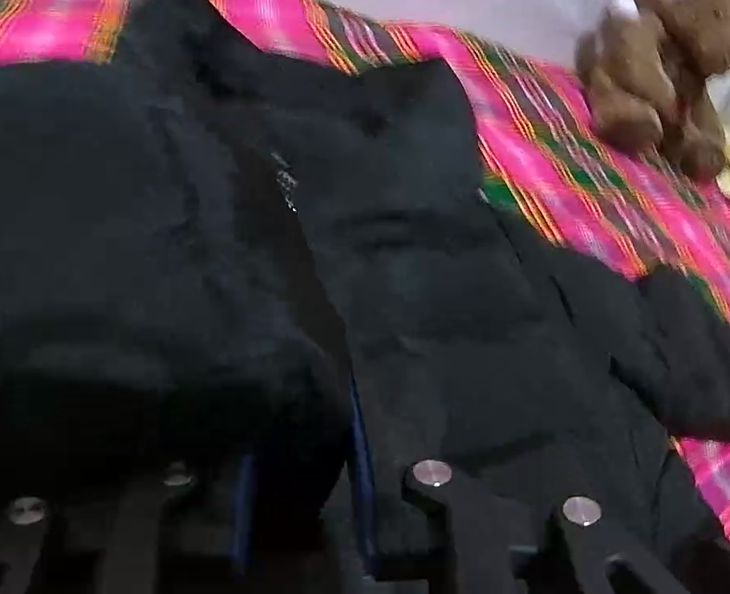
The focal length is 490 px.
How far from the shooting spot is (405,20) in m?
0.694

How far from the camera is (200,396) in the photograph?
0.079 m

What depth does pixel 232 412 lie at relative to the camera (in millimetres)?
83

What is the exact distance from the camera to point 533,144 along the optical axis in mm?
584

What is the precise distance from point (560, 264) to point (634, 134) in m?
0.444

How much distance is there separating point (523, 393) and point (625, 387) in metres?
0.094

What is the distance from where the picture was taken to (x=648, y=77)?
0.625 metres

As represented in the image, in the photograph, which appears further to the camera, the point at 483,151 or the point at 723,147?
the point at 723,147

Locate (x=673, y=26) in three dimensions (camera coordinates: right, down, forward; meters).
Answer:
(0.542, -0.431, 0.622)

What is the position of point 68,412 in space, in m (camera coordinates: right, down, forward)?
(-0.047, 0.020, 0.068)

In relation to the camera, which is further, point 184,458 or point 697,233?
point 697,233

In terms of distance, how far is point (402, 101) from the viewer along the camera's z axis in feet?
1.167

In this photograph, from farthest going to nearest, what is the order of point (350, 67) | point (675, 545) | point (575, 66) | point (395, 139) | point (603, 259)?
point (575, 66) > point (350, 67) > point (603, 259) > point (395, 139) > point (675, 545)

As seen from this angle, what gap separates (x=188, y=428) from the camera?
3.13 inches

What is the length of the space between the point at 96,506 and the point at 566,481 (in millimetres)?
237

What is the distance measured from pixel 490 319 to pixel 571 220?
252 mm

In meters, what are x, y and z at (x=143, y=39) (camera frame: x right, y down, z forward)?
(-0.157, -0.184, 0.294)

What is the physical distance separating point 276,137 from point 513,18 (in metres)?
0.649

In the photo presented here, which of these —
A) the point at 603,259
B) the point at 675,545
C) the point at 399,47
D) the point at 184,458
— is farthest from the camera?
the point at 399,47

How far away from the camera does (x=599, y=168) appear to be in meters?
0.602

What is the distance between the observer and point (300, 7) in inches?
23.53

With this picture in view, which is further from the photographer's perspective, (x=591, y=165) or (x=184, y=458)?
(x=591, y=165)

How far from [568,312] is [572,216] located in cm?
20.8
